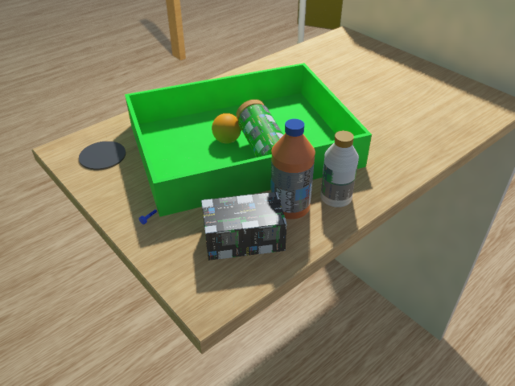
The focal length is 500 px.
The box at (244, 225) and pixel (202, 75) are 257.3 cm apart.
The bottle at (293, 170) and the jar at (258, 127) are 16.7 cm apart.
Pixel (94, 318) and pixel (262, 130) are 122.6 cm apart.
